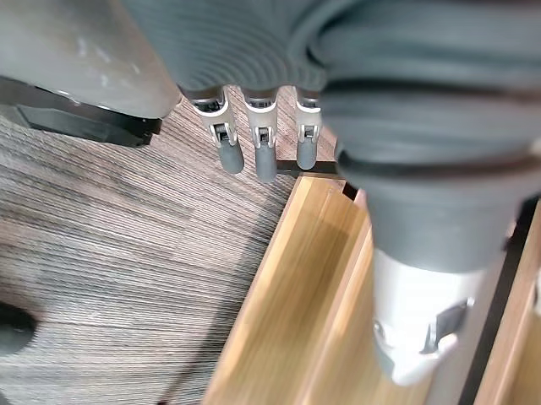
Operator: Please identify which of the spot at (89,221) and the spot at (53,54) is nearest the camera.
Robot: spot at (53,54)
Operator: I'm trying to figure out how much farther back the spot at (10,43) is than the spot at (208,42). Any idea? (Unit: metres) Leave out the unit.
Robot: 0.046
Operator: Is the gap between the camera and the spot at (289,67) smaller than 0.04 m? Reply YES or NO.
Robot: NO
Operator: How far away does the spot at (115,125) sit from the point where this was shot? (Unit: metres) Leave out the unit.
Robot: 0.186
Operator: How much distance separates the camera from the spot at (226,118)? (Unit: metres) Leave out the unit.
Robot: 0.132
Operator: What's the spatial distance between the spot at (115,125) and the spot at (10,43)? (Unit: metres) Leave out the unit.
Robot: 0.078
